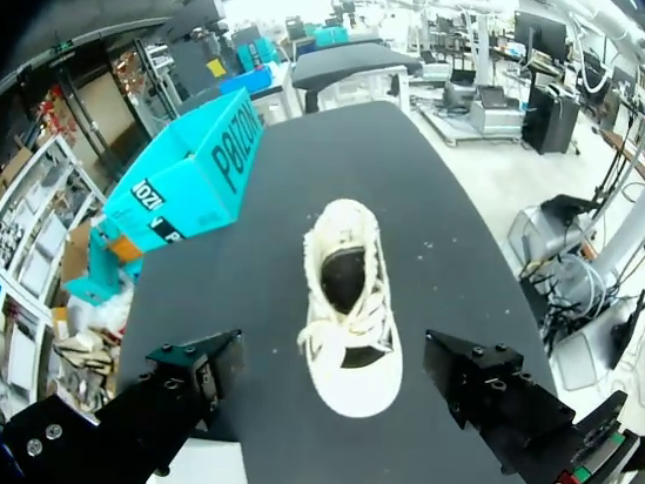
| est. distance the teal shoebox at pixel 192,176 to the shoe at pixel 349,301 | 12.4 inches |
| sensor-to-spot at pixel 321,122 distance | 24.9 inches |
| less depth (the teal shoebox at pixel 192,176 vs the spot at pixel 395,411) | The spot at pixel 395,411 |
